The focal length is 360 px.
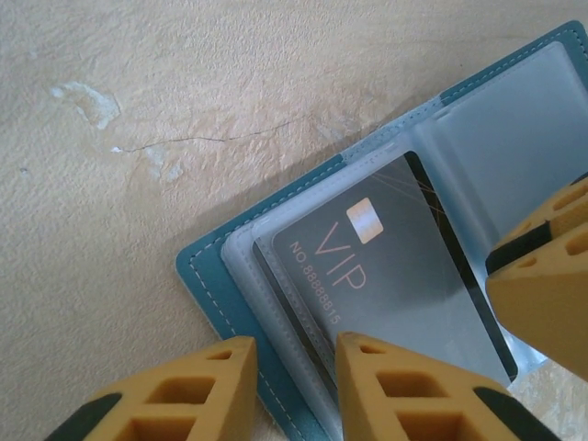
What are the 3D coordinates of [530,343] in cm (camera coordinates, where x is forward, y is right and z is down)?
(8.9, 6.0, 3.1)

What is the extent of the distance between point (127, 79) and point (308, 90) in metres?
0.052

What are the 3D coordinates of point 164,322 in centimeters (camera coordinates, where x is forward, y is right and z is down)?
(9.3, -3.3, 2.7)

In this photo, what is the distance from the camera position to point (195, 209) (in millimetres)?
98

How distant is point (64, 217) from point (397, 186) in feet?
0.293

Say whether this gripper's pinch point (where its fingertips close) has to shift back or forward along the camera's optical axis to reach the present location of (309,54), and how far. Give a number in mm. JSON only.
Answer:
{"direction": "forward", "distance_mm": 19}

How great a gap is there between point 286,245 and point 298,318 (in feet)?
0.064

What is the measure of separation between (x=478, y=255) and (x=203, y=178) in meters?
0.092

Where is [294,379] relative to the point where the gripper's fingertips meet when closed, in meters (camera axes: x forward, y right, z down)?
(0.005, 0.000, 0.010)

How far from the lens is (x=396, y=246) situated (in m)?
0.106

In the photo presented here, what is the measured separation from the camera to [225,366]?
74mm

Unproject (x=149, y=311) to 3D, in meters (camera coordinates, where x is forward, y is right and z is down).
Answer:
(0.092, -0.036, 0.024)

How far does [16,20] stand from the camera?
0.278 feet

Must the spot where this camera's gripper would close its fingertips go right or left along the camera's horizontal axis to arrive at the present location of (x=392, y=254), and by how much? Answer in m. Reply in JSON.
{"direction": "right", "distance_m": 0.029}

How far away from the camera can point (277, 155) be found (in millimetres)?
107

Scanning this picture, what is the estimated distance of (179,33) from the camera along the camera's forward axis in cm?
9.9

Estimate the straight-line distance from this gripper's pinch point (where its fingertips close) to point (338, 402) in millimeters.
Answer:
21

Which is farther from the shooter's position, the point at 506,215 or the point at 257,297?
the point at 506,215

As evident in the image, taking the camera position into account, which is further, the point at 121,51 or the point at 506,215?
the point at 506,215

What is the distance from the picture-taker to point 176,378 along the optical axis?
71 millimetres

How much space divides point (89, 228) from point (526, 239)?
11.8 cm

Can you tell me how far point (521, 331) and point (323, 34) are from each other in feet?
0.340

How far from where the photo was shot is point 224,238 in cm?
9.4

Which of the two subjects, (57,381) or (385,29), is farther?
(385,29)

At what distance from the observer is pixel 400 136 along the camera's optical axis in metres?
0.114
